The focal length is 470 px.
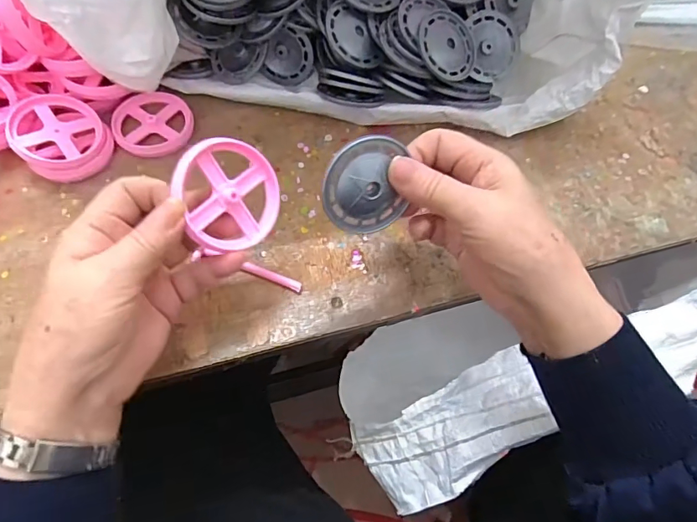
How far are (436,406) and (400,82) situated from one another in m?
0.279

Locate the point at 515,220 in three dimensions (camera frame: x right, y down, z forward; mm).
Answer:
(86, -21, 243)

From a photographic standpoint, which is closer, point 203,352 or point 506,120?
point 203,352

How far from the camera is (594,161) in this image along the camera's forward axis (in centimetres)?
41.4

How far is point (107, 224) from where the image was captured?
245 millimetres

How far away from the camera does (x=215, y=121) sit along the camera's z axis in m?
0.401

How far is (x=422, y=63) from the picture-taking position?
14.77 inches

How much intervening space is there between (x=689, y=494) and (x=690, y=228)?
0.773 ft

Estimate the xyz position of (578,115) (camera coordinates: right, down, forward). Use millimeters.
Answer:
(215, -136, 439)

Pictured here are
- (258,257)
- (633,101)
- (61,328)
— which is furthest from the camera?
(633,101)

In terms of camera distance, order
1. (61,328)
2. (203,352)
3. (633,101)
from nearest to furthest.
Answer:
(61,328) < (203,352) < (633,101)

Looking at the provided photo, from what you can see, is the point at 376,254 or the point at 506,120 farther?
the point at 506,120

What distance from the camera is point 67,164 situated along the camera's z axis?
35.0 centimetres

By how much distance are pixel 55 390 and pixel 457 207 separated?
0.216 m

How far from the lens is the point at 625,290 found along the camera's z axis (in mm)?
764

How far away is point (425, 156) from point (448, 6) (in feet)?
0.656

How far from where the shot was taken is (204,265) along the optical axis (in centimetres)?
27.7

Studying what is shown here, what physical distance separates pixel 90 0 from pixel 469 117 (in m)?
0.290

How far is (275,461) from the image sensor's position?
442 mm

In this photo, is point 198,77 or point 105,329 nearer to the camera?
point 105,329

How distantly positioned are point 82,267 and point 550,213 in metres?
0.335

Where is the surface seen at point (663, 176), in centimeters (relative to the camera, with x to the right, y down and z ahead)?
(27.5, -7.4, 41.2)

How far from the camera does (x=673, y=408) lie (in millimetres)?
250
